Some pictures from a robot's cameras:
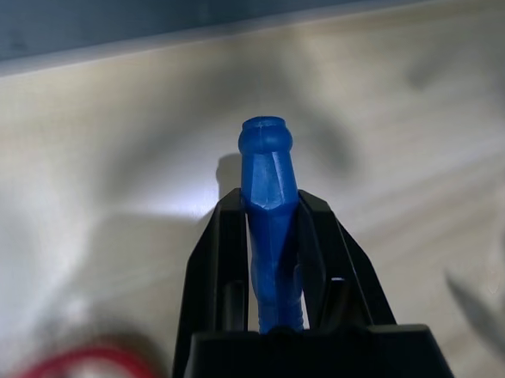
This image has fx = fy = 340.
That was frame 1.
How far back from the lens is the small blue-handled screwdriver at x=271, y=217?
11.5 centimeters
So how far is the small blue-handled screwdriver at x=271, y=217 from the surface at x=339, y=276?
3.8 centimeters
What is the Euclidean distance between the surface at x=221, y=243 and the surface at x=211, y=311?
2.3 centimeters
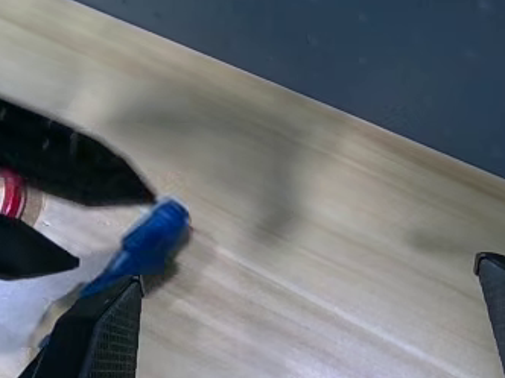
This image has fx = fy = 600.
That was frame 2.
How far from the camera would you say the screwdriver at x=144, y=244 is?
25.2 centimeters
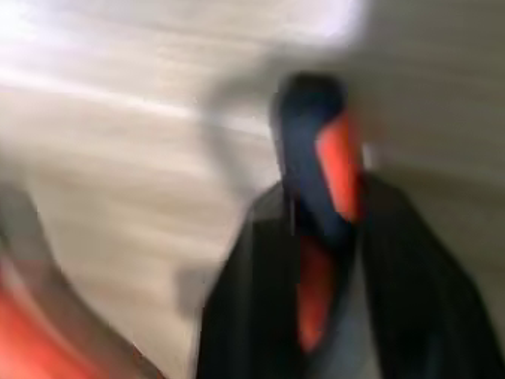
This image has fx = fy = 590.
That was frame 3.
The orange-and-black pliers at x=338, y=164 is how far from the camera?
11.3 centimeters
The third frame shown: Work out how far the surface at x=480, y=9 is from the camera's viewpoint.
13.0 centimeters
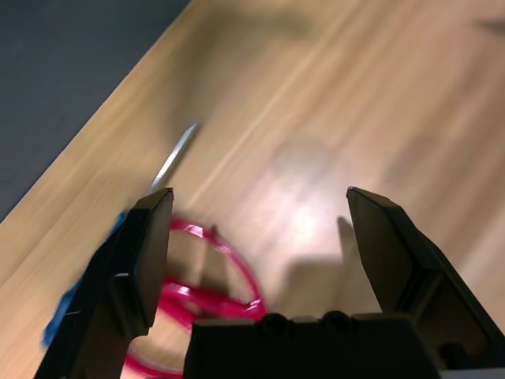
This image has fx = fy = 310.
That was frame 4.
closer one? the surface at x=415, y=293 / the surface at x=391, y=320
the surface at x=391, y=320
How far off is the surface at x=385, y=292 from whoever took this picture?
9.9 centimeters
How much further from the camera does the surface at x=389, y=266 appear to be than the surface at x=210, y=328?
3.6 centimeters
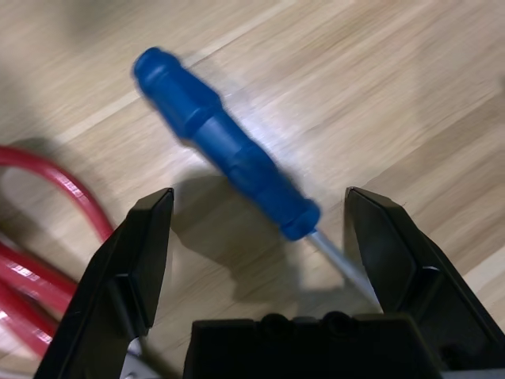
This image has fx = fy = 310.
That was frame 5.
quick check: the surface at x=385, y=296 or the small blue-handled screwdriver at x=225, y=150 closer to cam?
the surface at x=385, y=296
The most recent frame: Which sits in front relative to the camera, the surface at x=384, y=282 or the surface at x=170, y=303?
the surface at x=384, y=282
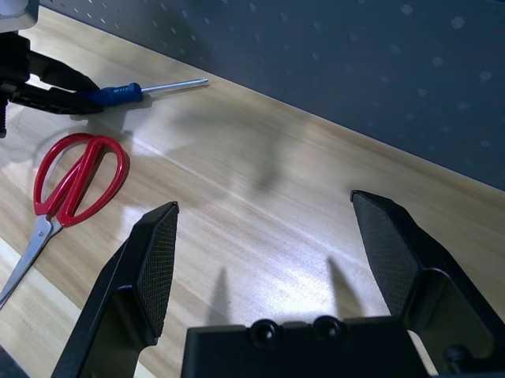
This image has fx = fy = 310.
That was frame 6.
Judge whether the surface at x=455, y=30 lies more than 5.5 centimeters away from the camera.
yep
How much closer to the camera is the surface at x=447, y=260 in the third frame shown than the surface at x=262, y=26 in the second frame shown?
17.7 centimeters
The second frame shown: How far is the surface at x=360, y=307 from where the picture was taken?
22.6 centimeters
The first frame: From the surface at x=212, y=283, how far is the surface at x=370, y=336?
3.7 centimeters
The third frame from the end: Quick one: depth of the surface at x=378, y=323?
6.1 centimeters
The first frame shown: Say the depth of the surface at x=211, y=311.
7.4 centimeters
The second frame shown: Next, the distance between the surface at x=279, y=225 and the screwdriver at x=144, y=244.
5.6 centimeters
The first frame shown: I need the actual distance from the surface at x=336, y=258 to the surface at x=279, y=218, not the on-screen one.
3.1 centimeters
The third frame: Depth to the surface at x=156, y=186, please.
16.3 centimeters
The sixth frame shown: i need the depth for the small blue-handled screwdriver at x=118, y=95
27.7 centimeters
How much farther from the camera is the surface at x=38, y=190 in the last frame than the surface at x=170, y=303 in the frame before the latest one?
10.1 centimeters
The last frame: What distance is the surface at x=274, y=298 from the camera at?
18.7 centimeters
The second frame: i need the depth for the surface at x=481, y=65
22.0 centimeters
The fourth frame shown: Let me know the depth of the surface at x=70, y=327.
6.4 centimeters
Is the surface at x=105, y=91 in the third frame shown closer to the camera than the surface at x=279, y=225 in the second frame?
yep
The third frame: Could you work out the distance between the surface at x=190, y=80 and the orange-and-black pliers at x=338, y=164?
5.7 centimeters
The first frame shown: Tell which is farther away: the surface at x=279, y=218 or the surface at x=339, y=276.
the surface at x=279, y=218
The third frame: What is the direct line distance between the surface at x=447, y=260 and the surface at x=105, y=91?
10.5 centimeters
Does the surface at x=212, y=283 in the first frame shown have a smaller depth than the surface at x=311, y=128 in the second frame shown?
yep
